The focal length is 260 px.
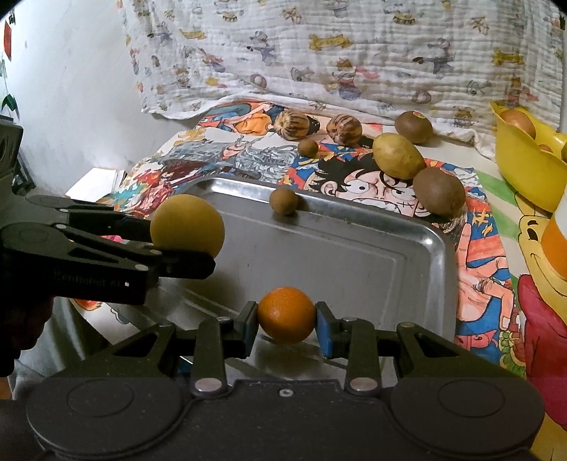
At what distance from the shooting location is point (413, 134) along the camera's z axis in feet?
1.198

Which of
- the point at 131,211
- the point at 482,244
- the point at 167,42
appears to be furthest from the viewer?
the point at 167,42

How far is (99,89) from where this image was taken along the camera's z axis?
2.183 feet

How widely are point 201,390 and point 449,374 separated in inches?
2.45

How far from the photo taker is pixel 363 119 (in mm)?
424

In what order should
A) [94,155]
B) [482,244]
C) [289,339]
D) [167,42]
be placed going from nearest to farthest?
[289,339], [482,244], [167,42], [94,155]

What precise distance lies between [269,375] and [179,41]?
66.7 centimetres

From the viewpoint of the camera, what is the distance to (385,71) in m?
0.351

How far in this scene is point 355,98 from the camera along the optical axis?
1.325ft

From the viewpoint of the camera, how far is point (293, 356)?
0.171 m

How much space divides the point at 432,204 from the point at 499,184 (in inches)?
6.99

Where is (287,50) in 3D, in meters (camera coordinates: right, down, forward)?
(0.001, -0.342, 0.378)

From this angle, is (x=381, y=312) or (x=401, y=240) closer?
(x=381, y=312)

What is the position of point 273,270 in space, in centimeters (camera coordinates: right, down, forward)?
(-1.1, 2.2, 22.5)

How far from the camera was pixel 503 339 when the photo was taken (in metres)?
0.137

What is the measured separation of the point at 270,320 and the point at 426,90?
1.455 feet

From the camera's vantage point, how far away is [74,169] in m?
1.215

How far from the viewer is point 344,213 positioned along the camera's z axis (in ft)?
0.860

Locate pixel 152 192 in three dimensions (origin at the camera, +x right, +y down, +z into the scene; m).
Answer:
(-0.186, -0.072, 0.329)

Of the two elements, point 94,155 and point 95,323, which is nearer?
point 95,323

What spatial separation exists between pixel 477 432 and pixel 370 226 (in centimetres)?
23.3

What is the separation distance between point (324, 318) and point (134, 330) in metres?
0.174

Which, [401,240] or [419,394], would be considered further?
[401,240]
